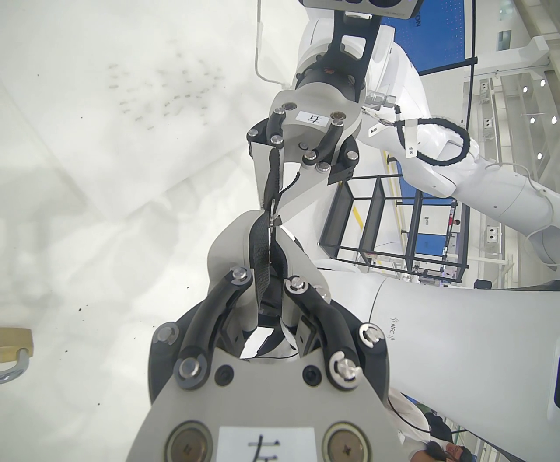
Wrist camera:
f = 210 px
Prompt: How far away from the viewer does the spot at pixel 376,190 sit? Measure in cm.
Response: 216.4 centimetres

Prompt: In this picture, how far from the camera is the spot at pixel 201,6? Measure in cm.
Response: 22.6 centimetres

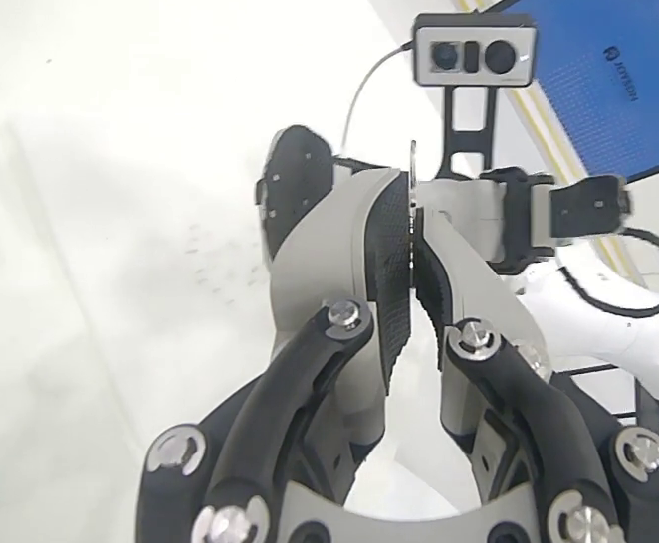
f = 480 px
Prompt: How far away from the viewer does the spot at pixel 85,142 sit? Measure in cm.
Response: 30.0 centimetres

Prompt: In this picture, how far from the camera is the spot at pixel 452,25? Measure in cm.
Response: 23.3 centimetres

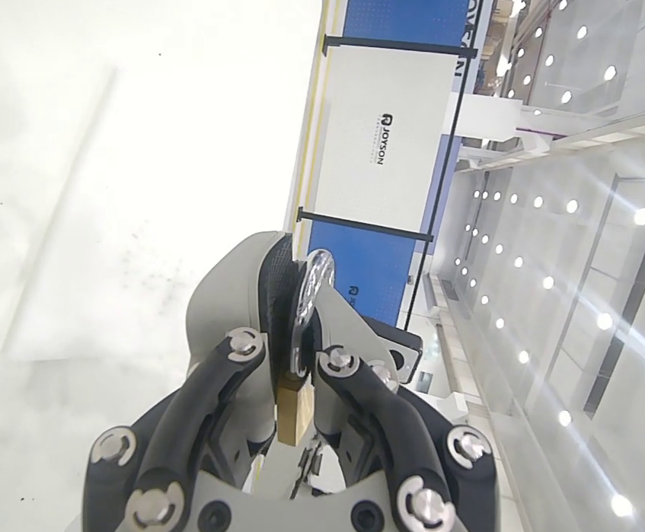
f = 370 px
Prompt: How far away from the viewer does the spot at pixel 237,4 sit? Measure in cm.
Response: 34.6 centimetres

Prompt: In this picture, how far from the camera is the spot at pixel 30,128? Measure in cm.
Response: 18.0 centimetres

